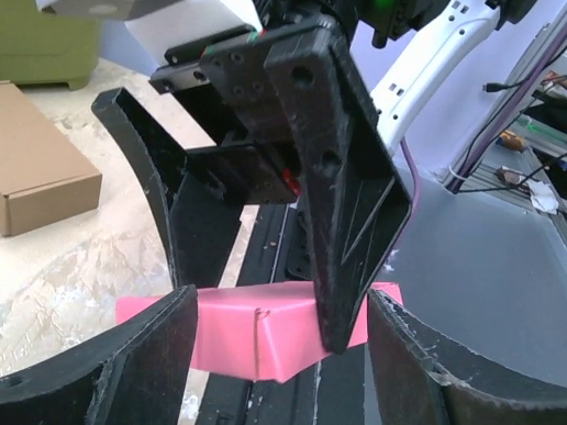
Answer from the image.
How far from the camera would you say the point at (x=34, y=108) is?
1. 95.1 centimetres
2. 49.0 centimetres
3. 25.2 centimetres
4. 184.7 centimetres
2.
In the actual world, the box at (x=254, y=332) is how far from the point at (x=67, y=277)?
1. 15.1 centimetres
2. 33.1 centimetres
2.
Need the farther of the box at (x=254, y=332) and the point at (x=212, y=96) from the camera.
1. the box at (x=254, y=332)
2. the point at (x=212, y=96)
2.
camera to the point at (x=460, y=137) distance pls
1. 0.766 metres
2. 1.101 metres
1.
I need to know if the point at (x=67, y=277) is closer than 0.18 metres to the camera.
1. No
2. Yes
1.
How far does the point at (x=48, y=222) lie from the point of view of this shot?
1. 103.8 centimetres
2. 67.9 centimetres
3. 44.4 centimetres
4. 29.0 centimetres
3.
